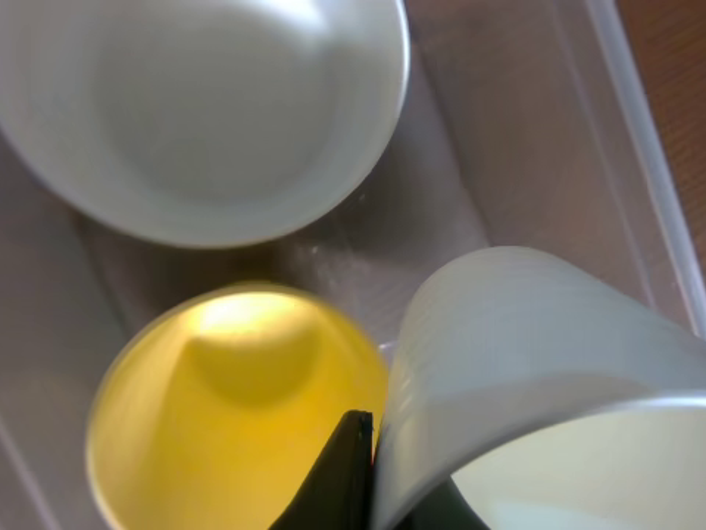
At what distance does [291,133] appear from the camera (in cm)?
19.2

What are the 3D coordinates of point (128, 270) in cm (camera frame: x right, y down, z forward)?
(-9.2, 0.2, 19.8)

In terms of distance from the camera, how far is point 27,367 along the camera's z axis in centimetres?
19.3

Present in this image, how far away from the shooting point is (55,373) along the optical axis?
195 mm

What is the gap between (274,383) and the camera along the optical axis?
0.203 meters

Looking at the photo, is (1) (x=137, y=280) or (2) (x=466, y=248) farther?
(2) (x=466, y=248)

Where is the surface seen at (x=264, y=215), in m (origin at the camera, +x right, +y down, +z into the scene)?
(-0.030, -0.016, 0.161)

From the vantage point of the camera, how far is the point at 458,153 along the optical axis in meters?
0.220

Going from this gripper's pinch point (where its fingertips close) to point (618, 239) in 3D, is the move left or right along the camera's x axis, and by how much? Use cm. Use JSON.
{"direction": "right", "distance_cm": 13.2}

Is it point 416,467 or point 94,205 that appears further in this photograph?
point 94,205

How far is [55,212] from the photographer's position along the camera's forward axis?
19.3 cm

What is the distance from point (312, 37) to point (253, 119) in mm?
39

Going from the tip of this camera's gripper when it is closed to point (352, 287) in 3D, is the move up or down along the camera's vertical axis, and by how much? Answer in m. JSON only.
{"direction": "up", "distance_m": 0.024}

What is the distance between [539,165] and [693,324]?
0.123 m

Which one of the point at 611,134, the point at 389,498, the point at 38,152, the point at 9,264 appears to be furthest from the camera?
the point at 611,134

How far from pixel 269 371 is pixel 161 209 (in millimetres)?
82

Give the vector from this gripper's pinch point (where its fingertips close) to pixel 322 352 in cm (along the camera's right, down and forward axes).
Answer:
(-1.5, 0.3, 10.7)

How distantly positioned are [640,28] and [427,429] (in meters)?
0.253

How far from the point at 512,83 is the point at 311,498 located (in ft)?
0.705

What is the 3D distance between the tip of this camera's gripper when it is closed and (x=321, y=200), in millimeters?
79

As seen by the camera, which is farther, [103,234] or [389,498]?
[103,234]

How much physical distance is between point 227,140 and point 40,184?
0.249 ft

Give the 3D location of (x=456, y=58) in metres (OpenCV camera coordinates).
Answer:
(0.048, -0.095, 0.218)

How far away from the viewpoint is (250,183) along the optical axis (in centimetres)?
19.1

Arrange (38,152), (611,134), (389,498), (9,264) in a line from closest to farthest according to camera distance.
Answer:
(389,498)
(38,152)
(9,264)
(611,134)

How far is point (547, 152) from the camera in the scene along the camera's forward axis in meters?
0.227

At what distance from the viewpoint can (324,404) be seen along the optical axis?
19.7 cm
